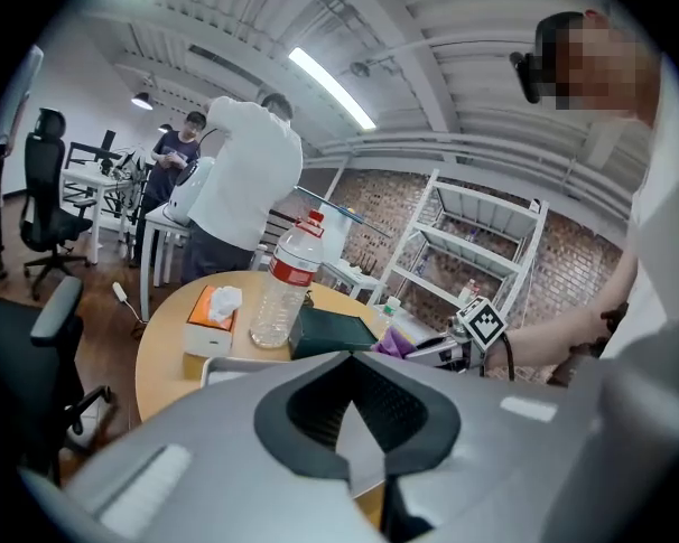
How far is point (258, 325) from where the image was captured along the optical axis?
37.9cm

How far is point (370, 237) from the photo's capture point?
2.517 m

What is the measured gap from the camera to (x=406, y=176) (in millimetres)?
2286

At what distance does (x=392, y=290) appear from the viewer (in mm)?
2093

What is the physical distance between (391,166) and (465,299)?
239.2 cm

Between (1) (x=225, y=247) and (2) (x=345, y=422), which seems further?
(1) (x=225, y=247)

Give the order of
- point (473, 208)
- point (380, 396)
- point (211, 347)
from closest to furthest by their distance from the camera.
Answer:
point (380, 396) < point (211, 347) < point (473, 208)

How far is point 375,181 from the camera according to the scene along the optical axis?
2646 millimetres

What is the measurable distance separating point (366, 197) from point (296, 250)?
2.727 metres

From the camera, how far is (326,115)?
2.415 metres

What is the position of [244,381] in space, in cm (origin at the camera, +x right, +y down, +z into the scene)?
(-4.4, 5.1, 6.6)

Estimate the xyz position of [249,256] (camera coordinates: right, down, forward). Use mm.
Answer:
(-494, -79, 866)

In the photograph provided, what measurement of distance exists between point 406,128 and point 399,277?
230.6cm

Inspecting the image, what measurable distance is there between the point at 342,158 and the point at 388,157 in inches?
42.04

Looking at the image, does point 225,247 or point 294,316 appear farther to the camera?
point 225,247

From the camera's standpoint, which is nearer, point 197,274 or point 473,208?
point 197,274

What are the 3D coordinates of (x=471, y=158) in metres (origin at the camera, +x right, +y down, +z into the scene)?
(1.674, -1.460, 1.565)

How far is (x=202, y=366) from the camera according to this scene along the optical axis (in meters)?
0.245

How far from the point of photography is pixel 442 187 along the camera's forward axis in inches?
50.00

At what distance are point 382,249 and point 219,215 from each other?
2.059m

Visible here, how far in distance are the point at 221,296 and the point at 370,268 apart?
87.33 inches

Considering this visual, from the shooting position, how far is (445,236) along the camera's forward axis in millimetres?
1237

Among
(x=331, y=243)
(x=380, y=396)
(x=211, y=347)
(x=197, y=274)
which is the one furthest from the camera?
(x=197, y=274)
